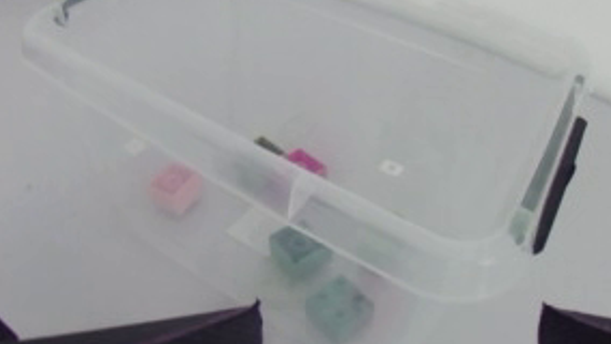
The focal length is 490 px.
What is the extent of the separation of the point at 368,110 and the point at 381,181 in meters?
0.078

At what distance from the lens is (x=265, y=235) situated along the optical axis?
14.32 inches

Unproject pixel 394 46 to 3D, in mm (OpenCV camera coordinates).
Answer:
(56, -82, 308)

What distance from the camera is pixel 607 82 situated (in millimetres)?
504

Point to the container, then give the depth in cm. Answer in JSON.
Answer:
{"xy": [427, 134], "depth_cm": 32.5}

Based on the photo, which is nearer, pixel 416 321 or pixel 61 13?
pixel 61 13

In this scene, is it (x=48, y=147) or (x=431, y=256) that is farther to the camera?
(x=48, y=147)

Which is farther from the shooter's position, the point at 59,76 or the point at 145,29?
the point at 145,29

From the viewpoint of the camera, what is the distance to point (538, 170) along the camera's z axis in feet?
0.594

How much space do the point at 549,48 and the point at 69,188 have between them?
387mm

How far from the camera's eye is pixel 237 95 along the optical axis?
1.371ft

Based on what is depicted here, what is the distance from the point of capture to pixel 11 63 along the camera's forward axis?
0.556 metres

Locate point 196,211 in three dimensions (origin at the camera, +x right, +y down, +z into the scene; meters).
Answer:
(-0.087, 0.030, 0.381)

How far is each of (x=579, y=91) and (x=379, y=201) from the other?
19.7cm

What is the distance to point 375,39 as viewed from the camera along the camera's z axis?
31.4 cm

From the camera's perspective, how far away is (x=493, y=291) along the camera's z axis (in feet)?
0.451

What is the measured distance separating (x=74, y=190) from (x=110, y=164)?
0.042 meters

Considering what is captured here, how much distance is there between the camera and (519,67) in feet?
0.867
